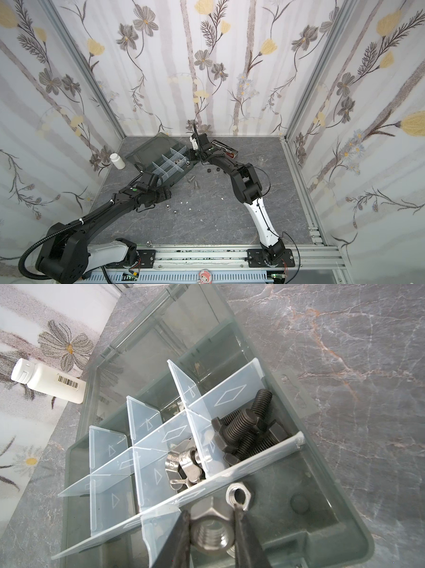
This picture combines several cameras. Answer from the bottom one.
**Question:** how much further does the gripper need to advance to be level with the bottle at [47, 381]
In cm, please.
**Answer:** 25.7 centimetres in the pointing direction.

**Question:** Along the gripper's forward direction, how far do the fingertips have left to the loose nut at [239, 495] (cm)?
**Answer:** I'd say 5.7 centimetres.

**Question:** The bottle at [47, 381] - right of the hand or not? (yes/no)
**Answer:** No

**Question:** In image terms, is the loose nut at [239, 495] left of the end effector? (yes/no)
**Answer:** No

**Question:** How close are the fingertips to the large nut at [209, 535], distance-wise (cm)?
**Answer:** It's 0.7 centimetres.

